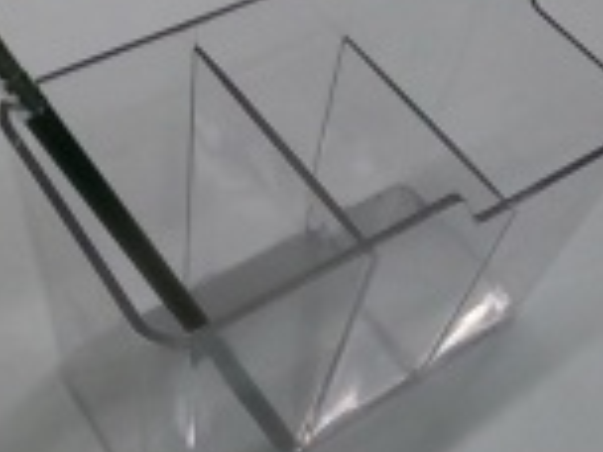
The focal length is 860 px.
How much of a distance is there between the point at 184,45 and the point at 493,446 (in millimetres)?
139

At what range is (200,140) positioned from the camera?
19.7 centimetres

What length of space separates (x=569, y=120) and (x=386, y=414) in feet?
0.300

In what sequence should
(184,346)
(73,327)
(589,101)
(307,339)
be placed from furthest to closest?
(589,101), (73,327), (307,339), (184,346)

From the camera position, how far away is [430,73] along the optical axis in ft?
0.758

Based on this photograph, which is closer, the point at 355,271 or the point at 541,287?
the point at 355,271

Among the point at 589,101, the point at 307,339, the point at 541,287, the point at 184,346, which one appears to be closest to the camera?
the point at 184,346

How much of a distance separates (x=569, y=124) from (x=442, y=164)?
0.039m

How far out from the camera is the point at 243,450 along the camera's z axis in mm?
196

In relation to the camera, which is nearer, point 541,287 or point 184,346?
point 184,346

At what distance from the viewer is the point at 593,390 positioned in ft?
0.827

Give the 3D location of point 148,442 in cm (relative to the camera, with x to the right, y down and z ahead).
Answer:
(-3.0, 4.3, 16.6)

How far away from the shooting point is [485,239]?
181mm

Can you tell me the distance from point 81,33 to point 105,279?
0.657 ft

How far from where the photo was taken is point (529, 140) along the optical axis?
0.724 ft

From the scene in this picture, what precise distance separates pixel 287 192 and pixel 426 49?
7.1cm

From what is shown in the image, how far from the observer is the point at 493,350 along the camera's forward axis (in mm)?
255

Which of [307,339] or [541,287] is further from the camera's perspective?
[541,287]

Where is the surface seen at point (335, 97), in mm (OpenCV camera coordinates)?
(8, -32, 219)

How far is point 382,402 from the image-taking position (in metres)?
0.241

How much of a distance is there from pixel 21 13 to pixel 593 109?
0.208 meters

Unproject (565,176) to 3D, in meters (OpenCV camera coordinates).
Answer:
(0.053, -0.010, 0.180)

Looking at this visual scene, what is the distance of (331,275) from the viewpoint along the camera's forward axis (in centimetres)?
14.3
